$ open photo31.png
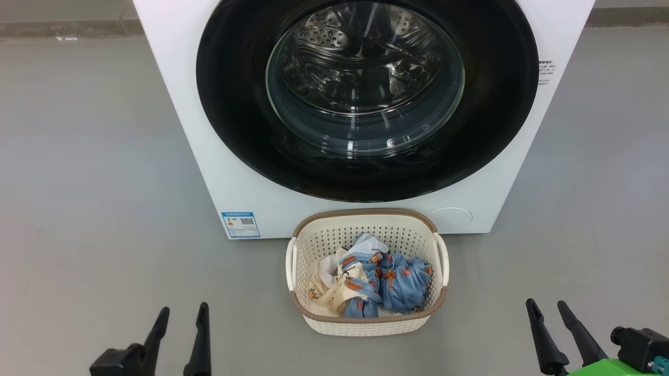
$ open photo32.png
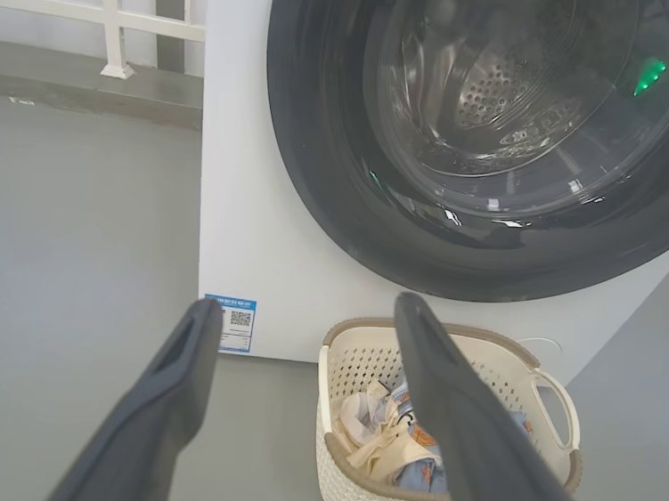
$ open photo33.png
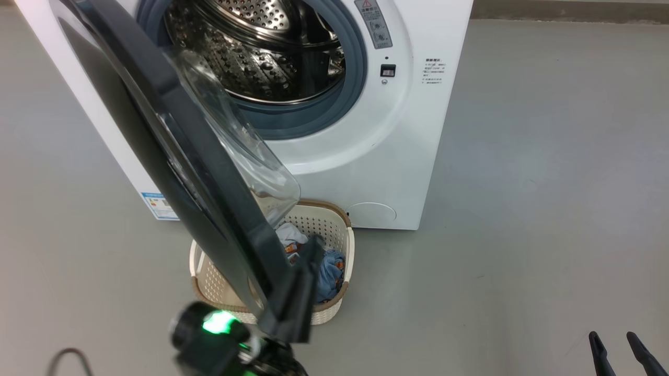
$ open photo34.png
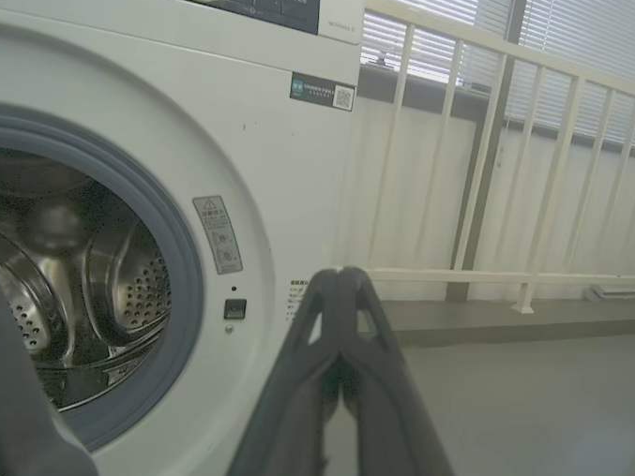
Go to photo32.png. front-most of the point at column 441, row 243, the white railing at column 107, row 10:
the point at column 441, row 243
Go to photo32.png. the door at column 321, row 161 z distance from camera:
40.4 centimeters
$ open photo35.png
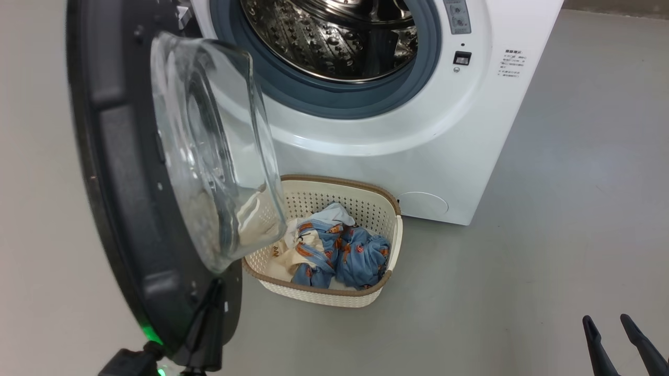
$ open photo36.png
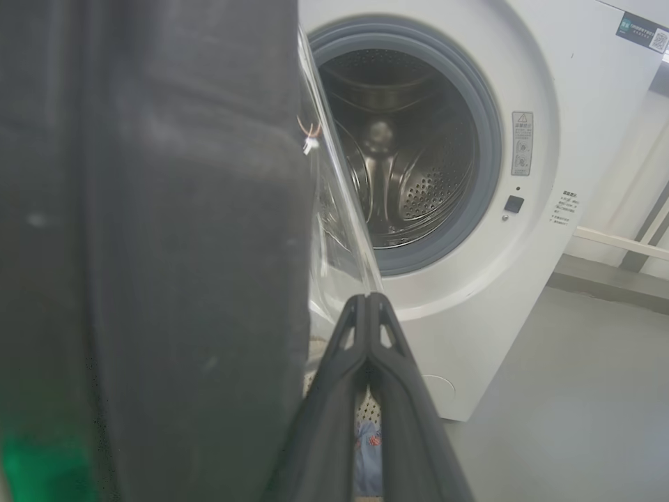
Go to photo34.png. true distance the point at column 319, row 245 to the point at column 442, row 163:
107.6 centimeters
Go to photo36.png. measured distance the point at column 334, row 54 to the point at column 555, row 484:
76.7 centimeters
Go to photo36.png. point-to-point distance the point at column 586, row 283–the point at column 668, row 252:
33.1 centimeters
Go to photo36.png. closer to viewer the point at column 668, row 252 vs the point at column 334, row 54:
the point at column 334, row 54
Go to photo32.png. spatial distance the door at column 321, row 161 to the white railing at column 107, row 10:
88.6 centimeters
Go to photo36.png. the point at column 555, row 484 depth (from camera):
56.3 centimeters
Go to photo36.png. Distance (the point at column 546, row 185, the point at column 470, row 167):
10.0 centimeters
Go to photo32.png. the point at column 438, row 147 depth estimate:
47.9 centimeters
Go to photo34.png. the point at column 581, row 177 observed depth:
154.5 centimeters
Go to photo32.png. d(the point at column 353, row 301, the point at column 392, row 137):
21.3 centimeters
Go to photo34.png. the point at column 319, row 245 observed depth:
46.5 centimeters
